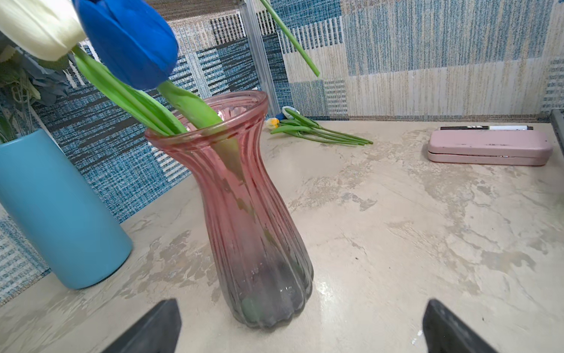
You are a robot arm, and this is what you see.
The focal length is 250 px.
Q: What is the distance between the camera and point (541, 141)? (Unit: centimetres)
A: Depth: 36.1 centimetres.
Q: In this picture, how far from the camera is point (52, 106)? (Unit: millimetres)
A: It's 487 millimetres away.
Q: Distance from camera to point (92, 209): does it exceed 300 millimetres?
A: yes
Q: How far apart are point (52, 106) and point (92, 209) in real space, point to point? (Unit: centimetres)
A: My estimate is 23.3 centimetres.
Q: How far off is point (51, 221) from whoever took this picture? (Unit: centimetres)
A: Depth: 36.1 centimetres.
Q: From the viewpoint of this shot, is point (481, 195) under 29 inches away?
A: yes
